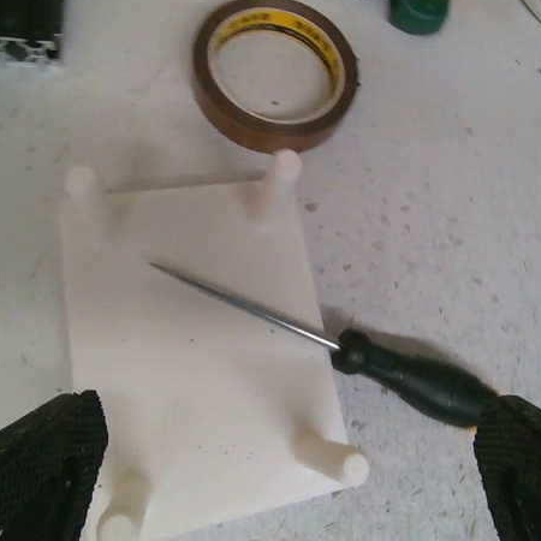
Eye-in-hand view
The brown tape roll at 245,15 lies ahead of the gripper tips, along the gripper axis, by 24.4 centimeters.
Measured left/right from the fingertips, the black-handled screwdriver at 435,387 sits 6.9 centimeters right.
Compared with the fingertips, the brown tape roll at 245,15 sits off to the side by 3.2 centimeters left.
The z-distance from the camera to the black-handled screwdriver at 435,387 is 23.1 centimeters.
